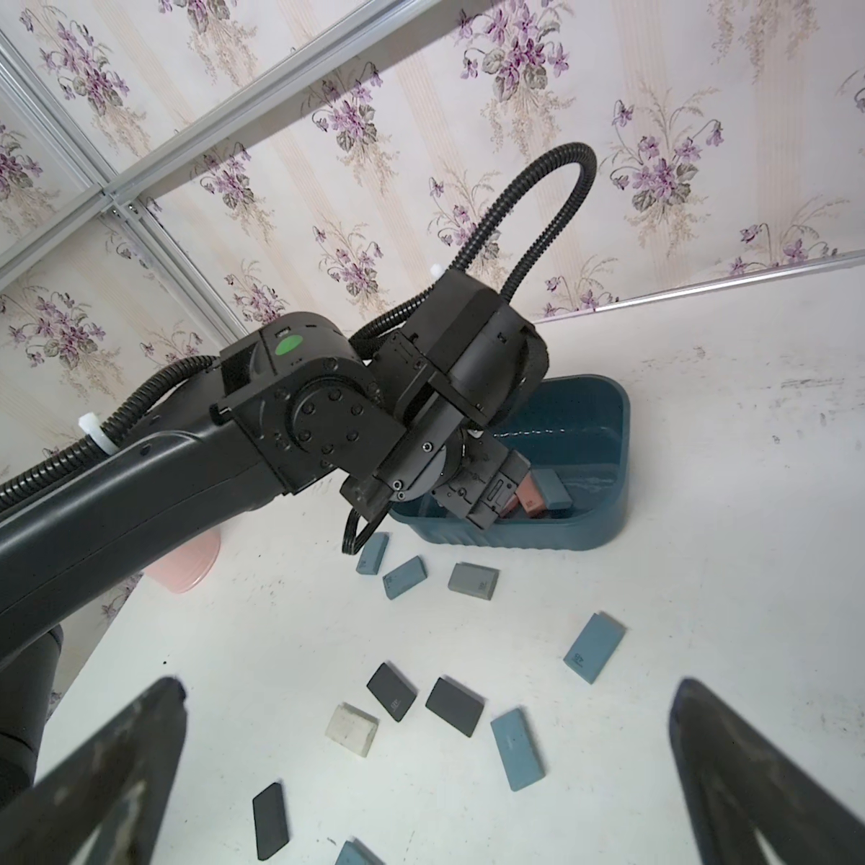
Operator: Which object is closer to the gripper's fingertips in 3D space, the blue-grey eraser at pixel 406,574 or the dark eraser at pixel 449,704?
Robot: the dark eraser
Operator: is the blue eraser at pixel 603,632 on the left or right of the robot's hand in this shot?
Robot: right
